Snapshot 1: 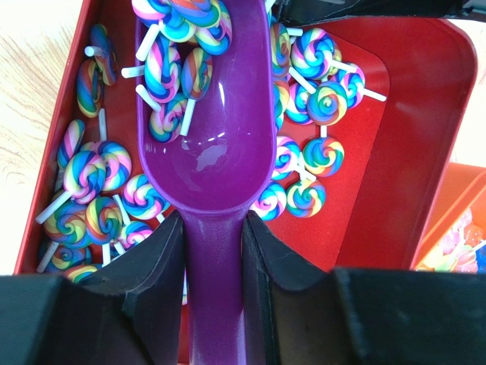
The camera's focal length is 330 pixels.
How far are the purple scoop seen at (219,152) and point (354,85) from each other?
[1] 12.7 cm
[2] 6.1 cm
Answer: [1] 12.7 cm
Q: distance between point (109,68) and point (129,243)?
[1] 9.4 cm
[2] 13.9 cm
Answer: [1] 9.4 cm
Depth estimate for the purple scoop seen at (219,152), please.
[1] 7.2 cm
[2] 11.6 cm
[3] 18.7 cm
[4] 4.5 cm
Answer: [2] 11.6 cm
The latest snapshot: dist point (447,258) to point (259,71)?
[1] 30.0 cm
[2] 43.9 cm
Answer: [1] 30.0 cm
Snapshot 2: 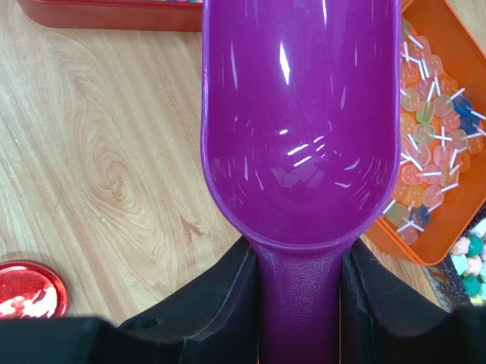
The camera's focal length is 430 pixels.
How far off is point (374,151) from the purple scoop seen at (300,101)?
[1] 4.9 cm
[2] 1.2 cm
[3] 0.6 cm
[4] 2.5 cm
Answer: [4] 2.5 cm
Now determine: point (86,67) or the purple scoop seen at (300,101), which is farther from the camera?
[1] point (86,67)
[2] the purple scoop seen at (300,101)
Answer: [1] point (86,67)
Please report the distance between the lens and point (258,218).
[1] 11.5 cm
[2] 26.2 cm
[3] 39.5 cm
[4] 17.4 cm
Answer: [1] 11.5 cm
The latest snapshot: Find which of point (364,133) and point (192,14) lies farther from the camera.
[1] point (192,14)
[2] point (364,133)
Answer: [1] point (192,14)
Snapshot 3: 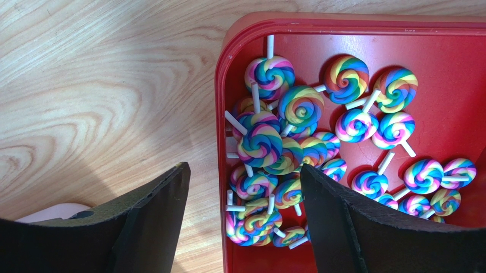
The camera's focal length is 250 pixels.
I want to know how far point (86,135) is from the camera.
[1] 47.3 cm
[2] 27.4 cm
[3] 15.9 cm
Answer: [3] 15.9 cm
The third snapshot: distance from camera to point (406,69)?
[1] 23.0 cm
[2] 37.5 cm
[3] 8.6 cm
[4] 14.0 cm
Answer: [4] 14.0 cm
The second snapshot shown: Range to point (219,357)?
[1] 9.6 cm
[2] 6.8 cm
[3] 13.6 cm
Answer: [2] 6.8 cm
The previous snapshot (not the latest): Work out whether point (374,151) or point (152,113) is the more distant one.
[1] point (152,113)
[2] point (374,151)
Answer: [1] point (152,113)
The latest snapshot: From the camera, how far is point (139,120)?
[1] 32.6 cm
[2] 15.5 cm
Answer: [2] 15.5 cm
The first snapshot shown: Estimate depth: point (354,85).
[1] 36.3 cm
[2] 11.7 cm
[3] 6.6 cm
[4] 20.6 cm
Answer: [4] 20.6 cm
